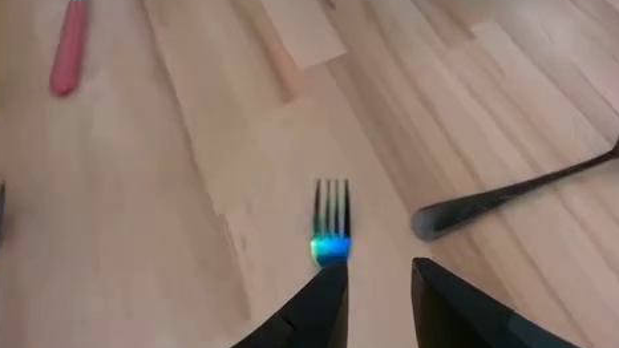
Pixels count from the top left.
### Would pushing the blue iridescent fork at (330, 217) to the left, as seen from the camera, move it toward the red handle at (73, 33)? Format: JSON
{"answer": "yes"}

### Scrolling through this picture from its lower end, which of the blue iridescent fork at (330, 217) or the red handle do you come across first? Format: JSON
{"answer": "the blue iridescent fork"}

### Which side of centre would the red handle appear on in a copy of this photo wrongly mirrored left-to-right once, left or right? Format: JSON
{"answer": "right"}

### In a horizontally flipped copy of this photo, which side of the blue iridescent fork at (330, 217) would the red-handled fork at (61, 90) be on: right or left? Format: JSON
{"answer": "right"}

